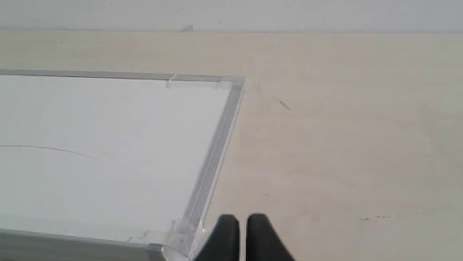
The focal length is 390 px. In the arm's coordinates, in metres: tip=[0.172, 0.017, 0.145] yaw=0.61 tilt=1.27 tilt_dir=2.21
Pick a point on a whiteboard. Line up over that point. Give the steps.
Whiteboard: at (96, 152)
Going straight down, the gripper lands: below the picture
Error right in the picture ≈ -0.173 m
Error up in the picture ≈ 0.249 m
Picture right, in the arm's axes = (cos(yaw), sin(yaw)) = (cos(0.61), sin(0.61)) = (0.820, 0.573)
Picture up, in the arm's axes = (-sin(yaw), cos(yaw)) = (-0.573, 0.820)
Move = error right × picture right + error up × picture up = -0.173 × (0.820, 0.573) + 0.249 × (-0.573, 0.820) = (-0.285, 0.105) m
Goal = tip + move = (0.172, 0.017) + (-0.285, 0.105) = (-0.113, 0.122) m
Length of the move = √((-0.285)² + 0.105²) = 0.304 m
Lined up before the move (within 0.02 m)? 0.304 ≥ 0.02, so no
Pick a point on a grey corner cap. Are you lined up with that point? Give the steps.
Grey corner cap: at (172, 252)
Going straight down, the gripper lands: below the picture
Error right in the picture ≈ -0.066 m
Error up in the picture ≈ 0.105 m
Picture right, in the arm's axes = (cos(yaw), sin(yaw)) = (cos(0.61), sin(0.61)) = (0.820, 0.573)
Picture up, in the arm's axes = (-sin(yaw), cos(yaw)) = (-0.573, 0.820)
Move = error right × picture right + error up × picture up = -0.066 × (0.820, 0.573) + 0.105 × (-0.573, 0.820) = (-0.114, 0.048) m
Goal = tip + move = (0.172, 0.017) + (-0.114, 0.048) = (0.058, 0.065) m
Length of the move = √((-0.114)² + 0.048²) = 0.124 m
Lined up (within 0.02 m)? 0.124 ≥ 0.02, so no
